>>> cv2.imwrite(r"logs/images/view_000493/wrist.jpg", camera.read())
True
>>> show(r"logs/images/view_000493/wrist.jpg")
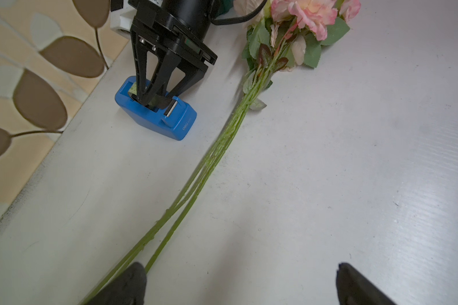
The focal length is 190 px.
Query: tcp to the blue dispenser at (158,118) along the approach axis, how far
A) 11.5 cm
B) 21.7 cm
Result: B
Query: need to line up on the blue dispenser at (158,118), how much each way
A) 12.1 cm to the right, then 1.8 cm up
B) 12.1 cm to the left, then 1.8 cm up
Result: B
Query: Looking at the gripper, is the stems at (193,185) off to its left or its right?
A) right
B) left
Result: B
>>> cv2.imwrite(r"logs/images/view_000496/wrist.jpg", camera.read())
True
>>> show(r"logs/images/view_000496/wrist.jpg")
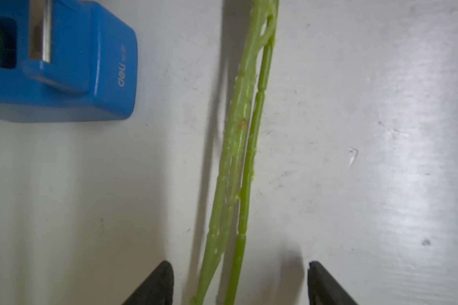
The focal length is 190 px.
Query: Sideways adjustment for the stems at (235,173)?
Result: 0.3 cm to the left.
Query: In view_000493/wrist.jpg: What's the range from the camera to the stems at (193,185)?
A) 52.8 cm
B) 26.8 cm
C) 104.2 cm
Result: B
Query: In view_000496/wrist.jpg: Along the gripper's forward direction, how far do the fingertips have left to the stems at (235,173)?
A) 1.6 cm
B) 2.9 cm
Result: B
